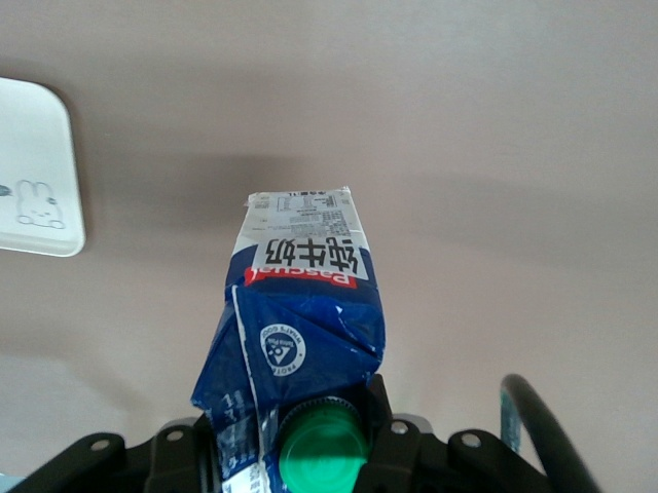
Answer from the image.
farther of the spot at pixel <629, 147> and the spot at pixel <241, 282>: the spot at pixel <629, 147>
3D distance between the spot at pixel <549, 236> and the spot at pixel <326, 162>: 12 inches
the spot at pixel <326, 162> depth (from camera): 19 inches
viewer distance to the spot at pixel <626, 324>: 23 inches
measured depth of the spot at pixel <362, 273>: 6 inches
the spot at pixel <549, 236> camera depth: 20 inches
